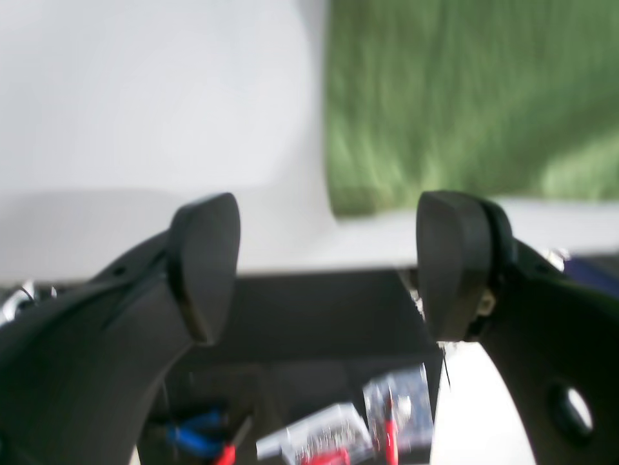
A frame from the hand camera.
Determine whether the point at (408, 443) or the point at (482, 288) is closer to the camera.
The point at (482, 288)
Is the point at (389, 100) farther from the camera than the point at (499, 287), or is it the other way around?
The point at (389, 100)
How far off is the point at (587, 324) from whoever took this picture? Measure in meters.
0.057 meters
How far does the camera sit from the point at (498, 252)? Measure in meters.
0.075 meters
